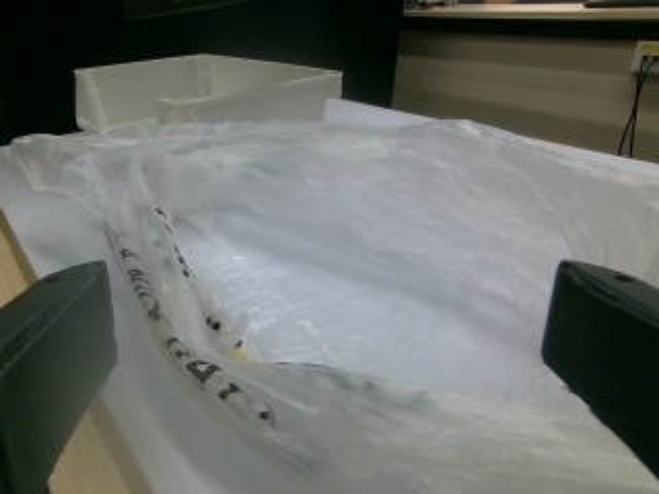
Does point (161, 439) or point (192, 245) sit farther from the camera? point (192, 245)
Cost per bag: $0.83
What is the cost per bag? $0.83
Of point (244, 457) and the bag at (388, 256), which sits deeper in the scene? the bag at (388, 256)
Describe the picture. A crumpled, translucent plastic bag with black printing lies spread out between two dark gripper fingers, with a white open box behind it.
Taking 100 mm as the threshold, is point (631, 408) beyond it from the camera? no
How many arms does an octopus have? Eight arms
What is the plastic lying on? It is lying on a white surface, like a covered table.
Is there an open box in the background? Yes, there is an open box in the background.
